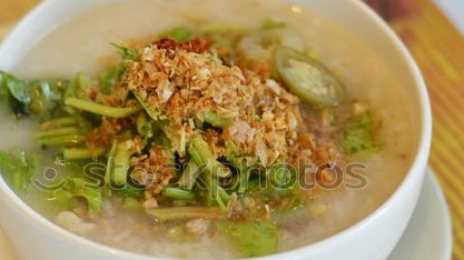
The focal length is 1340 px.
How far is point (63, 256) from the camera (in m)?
0.396
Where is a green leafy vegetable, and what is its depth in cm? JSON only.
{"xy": [252, 237], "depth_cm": 40.6}
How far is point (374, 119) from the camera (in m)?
0.449
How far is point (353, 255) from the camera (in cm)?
40.1
